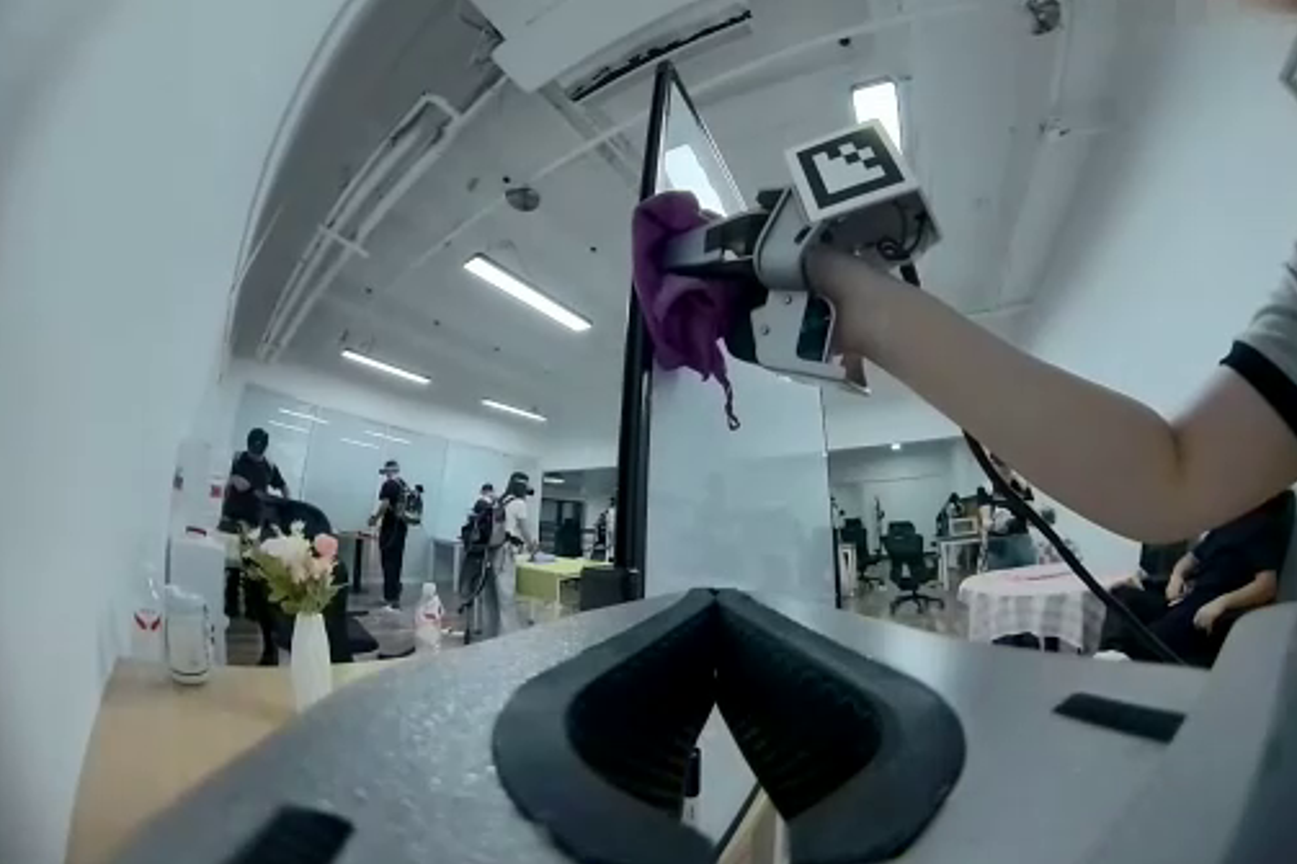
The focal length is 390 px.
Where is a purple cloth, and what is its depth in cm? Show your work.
Pixel: (689, 315)
Opposite edges: (646, 323), (736, 300)
Span in the image = √((736 - 646)² + (323 - 300)²) = 93 px
True span ≈ 6.7 cm
Distance from the camera = focal length · true span / span in the image = 390 · 6.7 / 93 = 28.1 cm
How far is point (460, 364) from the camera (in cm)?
519.4
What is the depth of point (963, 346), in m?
0.201
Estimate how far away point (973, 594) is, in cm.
168.3
